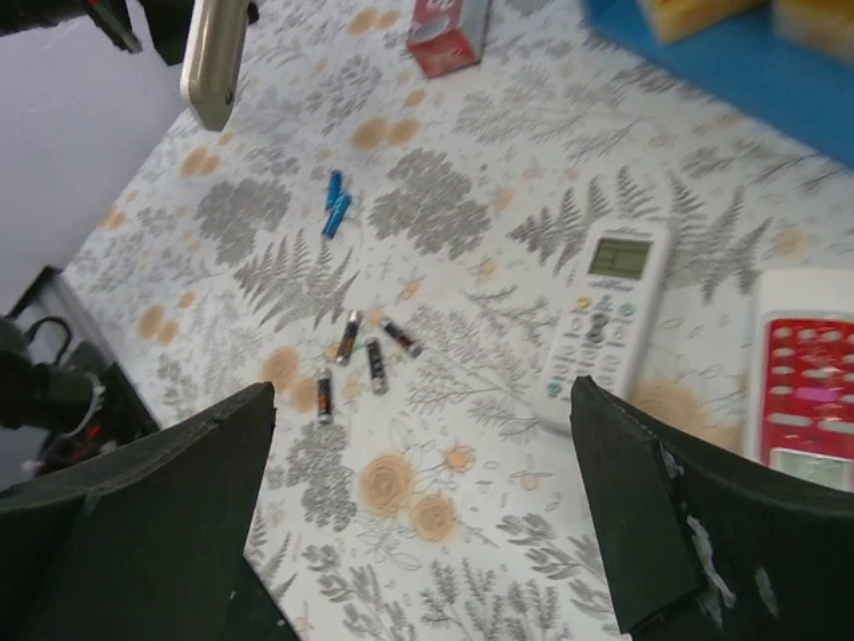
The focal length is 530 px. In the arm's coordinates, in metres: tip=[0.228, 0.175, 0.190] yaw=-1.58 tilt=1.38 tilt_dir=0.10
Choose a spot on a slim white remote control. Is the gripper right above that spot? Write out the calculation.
Slim white remote control: at (615, 287)
Where the gripper would land: (576, 491)
Offset right in the image: about 0.041 m
Offset up in the image: about 0.104 m
Image right, in the arm's axes = (cos(yaw), sin(yaw)) = (cos(-1.58), sin(-1.58)) = (-0.009, -1.000)
Image up, in the arm's axes = (-sin(yaw), cos(yaw)) = (1.000, -0.009)
Move = offset right * image right + offset up * image up = 0.041 * (-0.009, -1.000) + 0.104 * (1.000, -0.009) = (0.104, -0.042) m
New position = tip + move = (0.228, 0.175) + (0.104, -0.042) = (0.332, 0.133) m
Distance to move = sqrt(0.104^2 + (-0.042)^2) = 0.112 m
Lined up (within 0.02 m)? 0.112 >= 0.02, so no
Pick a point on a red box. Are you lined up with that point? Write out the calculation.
Red box: at (446, 39)
Where the gripper would land: (576, 491)
Offset right in the image: about -0.053 m
Offset up in the image: about 0.367 m
Image right, in the arm's axes = (cos(yaw), sin(yaw)) = (cos(-1.58), sin(-1.58)) = (-0.009, -1.000)
Image up, in the arm's axes = (-sin(yaw), cos(yaw)) = (1.000, -0.009)
Move = offset right * image right + offset up * image up = -0.053 * (-0.009, -1.000) + 0.367 * (1.000, -0.009) = (0.367, 0.050) m
New position = tip + move = (0.228, 0.175) + (0.367, 0.050) = (0.595, 0.225) m
Distance to move = sqrt(0.367^2 + 0.050^2) = 0.370 m
Lined up (within 0.02 m)? 0.370 >= 0.02, so no
